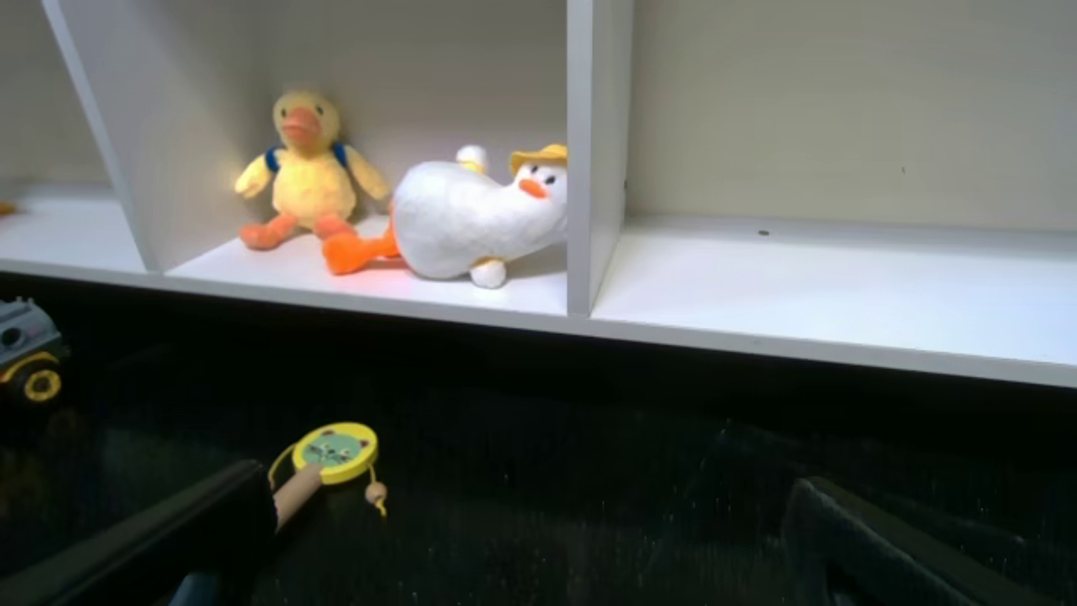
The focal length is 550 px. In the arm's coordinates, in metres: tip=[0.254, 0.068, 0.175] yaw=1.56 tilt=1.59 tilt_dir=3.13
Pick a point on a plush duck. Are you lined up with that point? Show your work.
Plush duck: pixel (468, 224)
Going straight down, the gripper lands: below the image
Error right in the image ~ -0.049 m
Error up in the image ~ 0.250 m
Image right, in the arm's axes = (cos(yaw), sin(yaw)) = (cos(1.56), sin(1.56)) = (0.011, 1.000)
Image up, in the arm's axes = (-sin(yaw), cos(yaw)) = (-1.000, 0.011)
Move = error right * image right + error up * image up = -0.049 * (0.011, 1.000) + 0.250 * (-1.000, 0.011) = (-0.251, -0.046) m
Target = tip + move = (0.254, 0.068) + (-0.251, -0.046) = (0.003, 0.022) m
Distance to move = sqrt((-0.251)**2 + (-0.046)**2) = 0.255 m
Lined up (within 0.02 m)? 0.255 >= 0.02, so no
